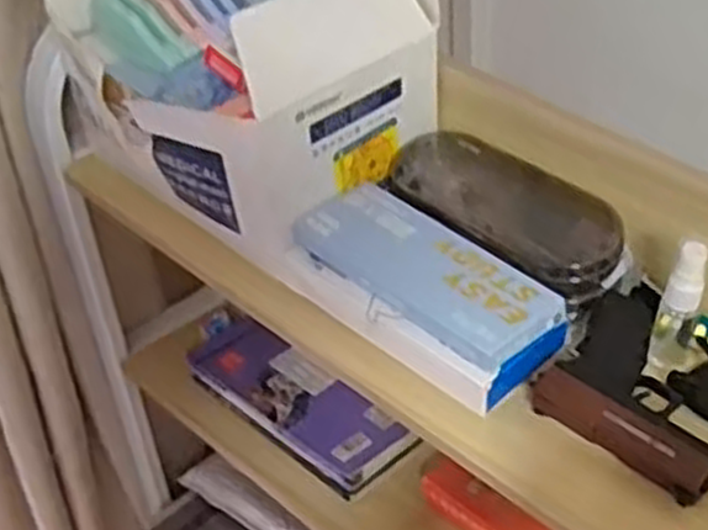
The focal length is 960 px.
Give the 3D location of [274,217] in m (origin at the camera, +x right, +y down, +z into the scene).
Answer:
(-0.050, -0.029, 0.629)

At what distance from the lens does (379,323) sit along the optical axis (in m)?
0.590

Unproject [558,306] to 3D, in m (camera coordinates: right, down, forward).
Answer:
(0.122, 0.024, 0.565)

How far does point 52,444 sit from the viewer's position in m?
0.953

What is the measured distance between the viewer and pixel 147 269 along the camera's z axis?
926 millimetres

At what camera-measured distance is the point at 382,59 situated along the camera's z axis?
0.625m

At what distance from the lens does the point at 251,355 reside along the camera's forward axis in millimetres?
866

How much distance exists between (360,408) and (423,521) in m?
0.116

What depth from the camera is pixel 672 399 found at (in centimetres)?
52.3

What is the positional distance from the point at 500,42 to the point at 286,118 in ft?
1.206

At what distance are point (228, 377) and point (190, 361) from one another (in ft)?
0.147

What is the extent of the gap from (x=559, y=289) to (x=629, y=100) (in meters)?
0.352

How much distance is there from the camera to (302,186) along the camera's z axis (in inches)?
24.74

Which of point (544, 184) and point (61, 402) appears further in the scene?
point (61, 402)

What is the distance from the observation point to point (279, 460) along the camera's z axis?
2.636 feet

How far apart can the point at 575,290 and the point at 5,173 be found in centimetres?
43.8

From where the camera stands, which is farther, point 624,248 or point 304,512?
point 304,512

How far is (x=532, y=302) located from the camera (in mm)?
562

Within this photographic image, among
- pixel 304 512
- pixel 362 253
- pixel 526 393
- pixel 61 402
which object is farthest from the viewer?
pixel 61 402

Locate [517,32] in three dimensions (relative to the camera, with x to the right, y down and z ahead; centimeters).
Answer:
(14.9, -20.9, 88.7)

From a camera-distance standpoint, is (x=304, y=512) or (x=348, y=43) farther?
(x=304, y=512)

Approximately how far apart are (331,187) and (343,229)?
3.4 centimetres

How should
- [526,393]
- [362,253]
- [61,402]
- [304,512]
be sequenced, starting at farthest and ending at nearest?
[61,402], [304,512], [362,253], [526,393]
